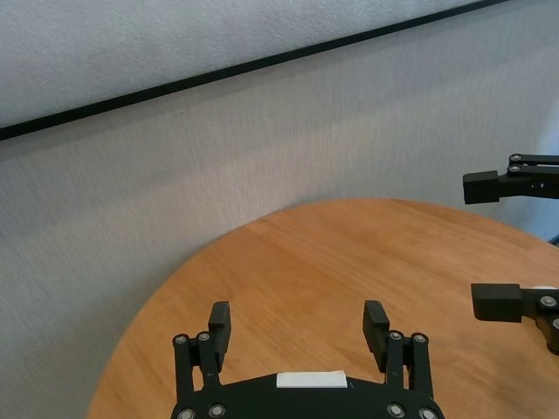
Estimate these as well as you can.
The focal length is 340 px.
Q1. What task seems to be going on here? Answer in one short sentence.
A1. No clear task is under way, as the grippers are open and holding nothing.

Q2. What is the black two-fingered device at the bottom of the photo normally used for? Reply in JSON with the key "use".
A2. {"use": "gripping and holding objects"}

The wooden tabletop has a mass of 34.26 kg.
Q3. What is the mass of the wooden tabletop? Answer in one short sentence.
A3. The wooden tabletop has a mass of 34.26 kg.

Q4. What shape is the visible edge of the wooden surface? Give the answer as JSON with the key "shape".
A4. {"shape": "curved"}

Q5. Find the distance between the black strip at (261,63) and the camera. Reply in plain English.
A5. 16.5 inches or so.

